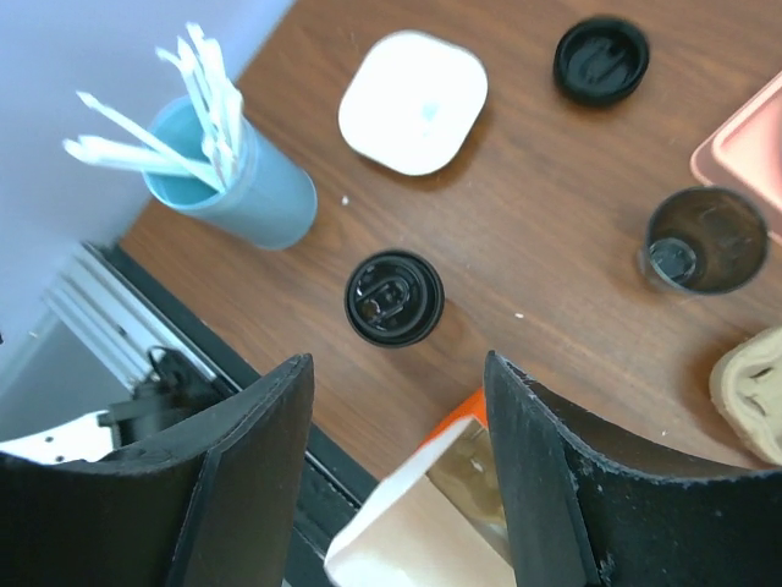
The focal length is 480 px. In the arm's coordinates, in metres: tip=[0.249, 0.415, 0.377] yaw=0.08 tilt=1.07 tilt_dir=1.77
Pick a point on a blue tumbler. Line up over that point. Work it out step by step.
Blue tumbler: pixel (238, 184)
Going straight down, the gripper lands at: (477, 378)
Gap right in the picture ≈ -0.188 m
Gap up in the picture ≈ 0.165 m
Picture right, in the arm's axes = (cos(yaw), sin(yaw)) = (cos(0.08), sin(0.08)) = (0.997, 0.080)
Picture up, in the arm's axes = (-sin(yaw), cos(yaw)) = (-0.080, 0.997)
Move = gap right × picture right + gap up × picture up = -0.188 × (0.997, 0.080) + 0.165 × (-0.080, 0.997) = (-0.201, 0.149) m
Target = tip + move = (0.249, 0.415) + (-0.201, 0.149) = (0.048, 0.564) m
Length of the move = √((-0.201)² + 0.149²) = 0.250 m
Lined up already (within 0.02 m)? 0.250 ≥ 0.02, so no
